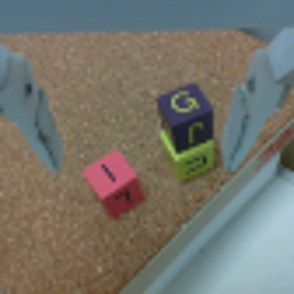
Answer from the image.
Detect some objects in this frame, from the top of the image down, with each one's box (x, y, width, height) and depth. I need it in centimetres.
- purple letter cube: [158, 84, 56, 66]; 27.2 cm
- white tray: [122, 119, 172, 175]; 38.8 cm
- lime green cube: [161, 130, 53, 52]; 30.6 cm
- red letter cube: [84, 150, 60, 67]; 28.7 cm

